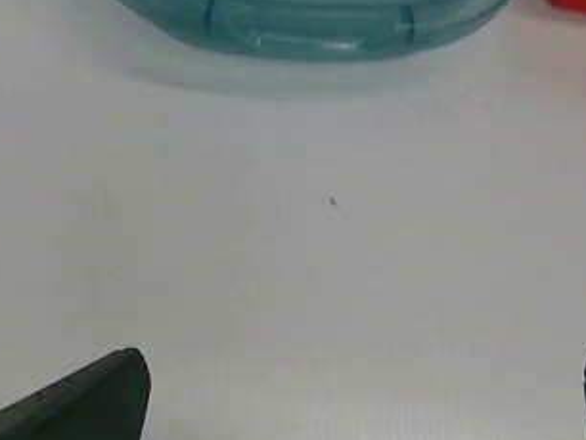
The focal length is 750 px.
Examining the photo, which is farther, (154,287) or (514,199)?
(514,199)

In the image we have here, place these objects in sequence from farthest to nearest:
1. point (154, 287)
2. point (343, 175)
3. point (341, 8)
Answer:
point (343, 175)
point (154, 287)
point (341, 8)

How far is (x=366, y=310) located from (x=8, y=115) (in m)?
0.23

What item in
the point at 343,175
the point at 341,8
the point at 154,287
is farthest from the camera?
the point at 343,175

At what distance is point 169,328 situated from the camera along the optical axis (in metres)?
0.41

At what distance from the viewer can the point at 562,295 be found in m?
0.43

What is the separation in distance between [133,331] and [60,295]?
44 millimetres

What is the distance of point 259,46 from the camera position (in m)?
0.40

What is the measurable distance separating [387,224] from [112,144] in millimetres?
165

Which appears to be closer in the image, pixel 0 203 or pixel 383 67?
pixel 0 203

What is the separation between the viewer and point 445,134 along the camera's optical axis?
46.4cm

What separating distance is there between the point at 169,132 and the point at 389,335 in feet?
0.57

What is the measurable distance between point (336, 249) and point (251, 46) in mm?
121

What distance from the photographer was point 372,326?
0.42 meters

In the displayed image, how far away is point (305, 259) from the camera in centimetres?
43.0

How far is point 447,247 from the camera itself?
43.8 cm

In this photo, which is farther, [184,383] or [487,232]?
[487,232]

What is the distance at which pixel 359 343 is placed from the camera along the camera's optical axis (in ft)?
1.36

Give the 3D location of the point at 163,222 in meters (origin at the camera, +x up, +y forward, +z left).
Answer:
(-0.003, 0.432, 0.075)

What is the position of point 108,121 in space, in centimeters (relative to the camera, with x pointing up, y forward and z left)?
(5.6, 45.1, 10.9)

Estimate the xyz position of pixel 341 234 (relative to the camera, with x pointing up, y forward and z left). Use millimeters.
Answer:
(-9, 437, -25)

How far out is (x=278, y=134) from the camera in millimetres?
456

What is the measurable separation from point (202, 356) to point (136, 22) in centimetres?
21.1
